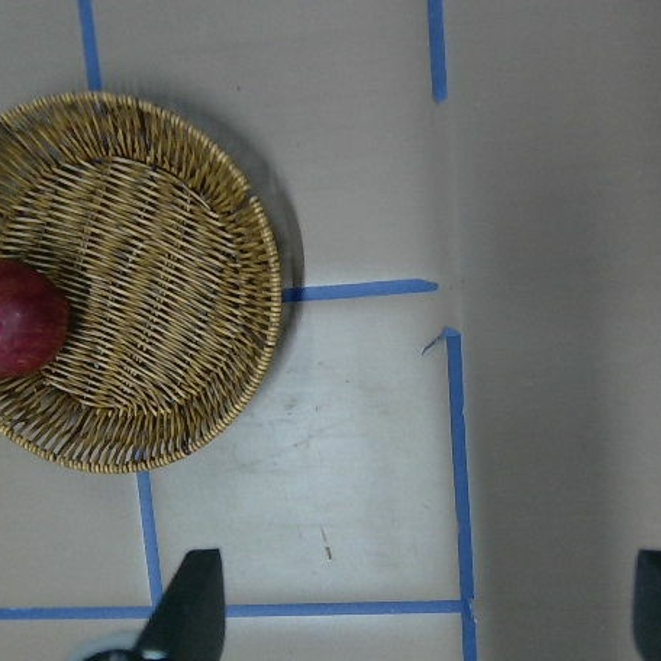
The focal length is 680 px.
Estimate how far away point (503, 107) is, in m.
0.441
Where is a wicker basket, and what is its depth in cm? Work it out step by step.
Position in the image: (96, 187)
Endpoints: (102, 93), (102, 471)
Span in pixels = 471 - 93 = 378 px
Physical span: about 25.0 cm
Depth = focal length * physical span / span in pixels = 680 * 25.0 / 378 = 45.0 cm
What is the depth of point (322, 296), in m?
0.472
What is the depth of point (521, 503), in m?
0.483
